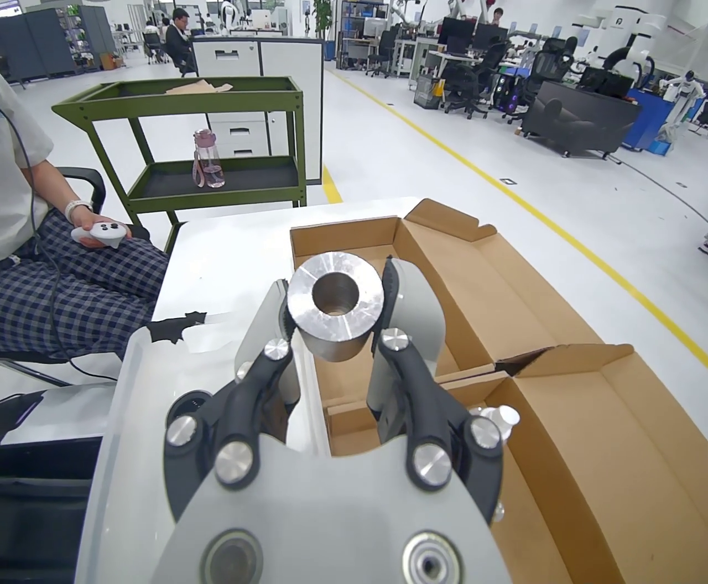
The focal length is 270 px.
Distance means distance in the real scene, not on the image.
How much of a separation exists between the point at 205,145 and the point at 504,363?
121.6 centimetres

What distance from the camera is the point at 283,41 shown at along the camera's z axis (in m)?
1.472

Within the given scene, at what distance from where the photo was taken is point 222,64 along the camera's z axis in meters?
1.478

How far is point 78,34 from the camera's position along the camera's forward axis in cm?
411.7

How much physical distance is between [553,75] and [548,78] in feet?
0.224

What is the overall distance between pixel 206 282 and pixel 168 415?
0.269 m

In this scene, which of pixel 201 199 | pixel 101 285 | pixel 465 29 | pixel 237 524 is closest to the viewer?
pixel 237 524

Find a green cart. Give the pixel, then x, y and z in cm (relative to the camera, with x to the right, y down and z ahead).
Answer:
(182,100), at (-47.4, -54.1, 75.4)

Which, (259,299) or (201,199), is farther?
(201,199)

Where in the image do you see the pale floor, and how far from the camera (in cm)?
(387, 156), 247.6 cm

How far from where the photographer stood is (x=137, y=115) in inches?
29.63

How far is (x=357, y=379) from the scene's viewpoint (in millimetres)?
357

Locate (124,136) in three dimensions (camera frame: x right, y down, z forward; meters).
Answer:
(-2.259, -1.514, 2.607)

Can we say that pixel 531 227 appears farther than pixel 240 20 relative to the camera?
No

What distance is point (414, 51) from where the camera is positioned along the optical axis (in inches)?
170.71

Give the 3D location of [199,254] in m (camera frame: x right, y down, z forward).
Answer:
(-0.293, -0.058, 0.538)

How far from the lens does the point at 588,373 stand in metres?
0.350

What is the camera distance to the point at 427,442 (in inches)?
2.41

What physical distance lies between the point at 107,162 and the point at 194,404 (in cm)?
96.1
